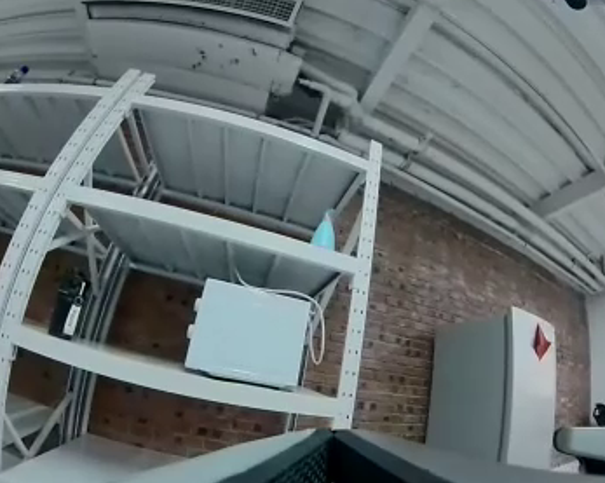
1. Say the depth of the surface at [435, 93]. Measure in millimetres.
Around 1566 mm.
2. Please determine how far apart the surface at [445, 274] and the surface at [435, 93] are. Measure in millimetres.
Around 1243 mm.
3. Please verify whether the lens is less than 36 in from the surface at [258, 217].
nope
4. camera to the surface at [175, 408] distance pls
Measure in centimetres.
97.4 cm.
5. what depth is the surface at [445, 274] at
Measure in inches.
Somewhere near 67.7 in.
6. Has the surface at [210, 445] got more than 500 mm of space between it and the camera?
yep
